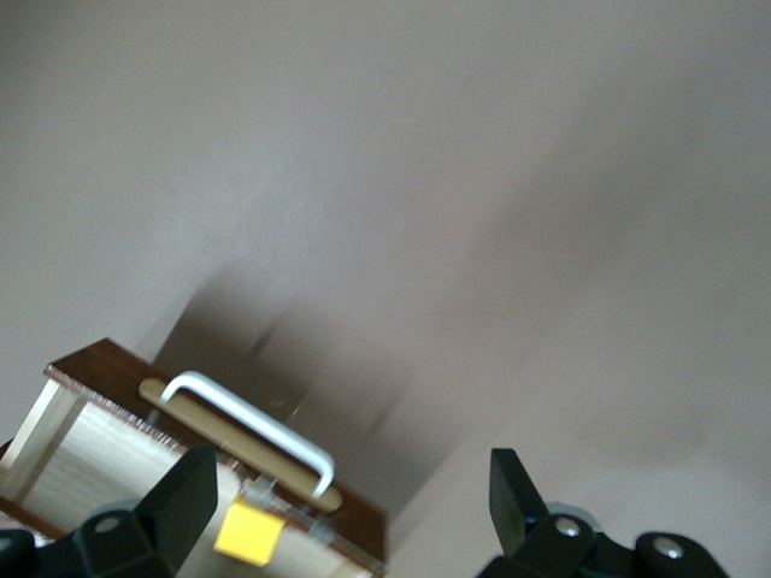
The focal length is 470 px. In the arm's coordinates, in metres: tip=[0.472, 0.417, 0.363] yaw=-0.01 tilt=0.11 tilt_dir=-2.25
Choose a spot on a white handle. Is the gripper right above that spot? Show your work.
White handle: at (196, 382)
Going straight down, the gripper lands at: (397, 278)
Offset right in the image ≈ -0.168 m
Offset up in the image ≈ -0.065 m
Image right, in the arm's axes = (cos(yaw), sin(yaw)) = (cos(-0.01), sin(-0.01)) = (1.000, -0.010)
Image up, in the arm's axes = (-sin(yaw), cos(yaw)) = (0.010, 1.000)
Move = offset right * image right + offset up * image up = -0.168 * (1.000, -0.010) + (-0.065) * (0.010, 1.000) = (-0.169, -0.063) m
Target = tip + move = (0.472, 0.417) + (-0.169, -0.063) = (0.303, 0.354) m
Length of the move = sqrt((-0.169)^2 + (-0.063)^2) = 0.180 m
Lined up (within 0.02 m)? 0.180 >= 0.02, so no
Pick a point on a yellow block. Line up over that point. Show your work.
Yellow block: at (249, 532)
Going straight down, the gripper lands at: (397, 278)
Offset right in the image ≈ -0.126 m
Offset up in the image ≈ -0.200 m
Image right, in the arm's axes = (cos(yaw), sin(yaw)) = (cos(-0.01), sin(-0.01)) = (1.000, -0.010)
Image up, in the arm's axes = (-sin(yaw), cos(yaw)) = (0.010, 1.000)
Move = offset right * image right + offset up * image up = -0.126 * (1.000, -0.010) + (-0.200) * (0.010, 1.000) = (-0.128, -0.199) m
Target = tip + move = (0.472, 0.417) + (-0.128, -0.199) = (0.344, 0.218) m
Length of the move = sqrt((-0.128)^2 + (-0.199)^2) = 0.237 m
Lined up already (within 0.02 m)? 0.237 >= 0.02, so no
